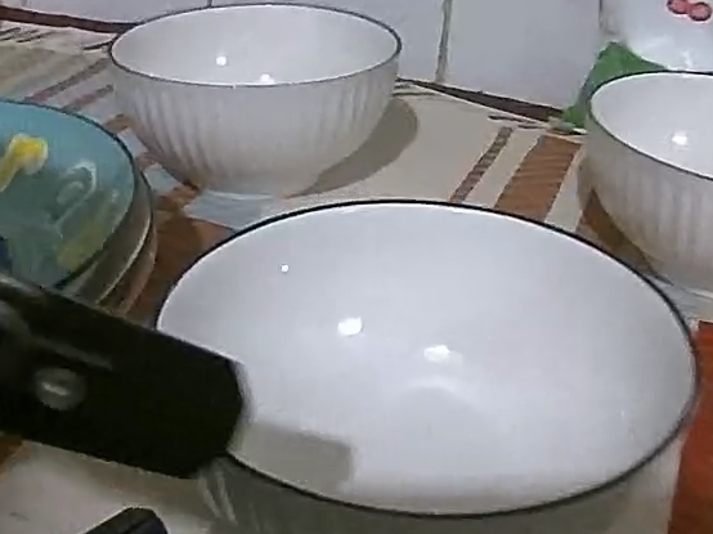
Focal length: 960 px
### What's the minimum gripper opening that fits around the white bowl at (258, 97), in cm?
10.3 cm

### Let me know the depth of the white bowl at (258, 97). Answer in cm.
32.9 cm

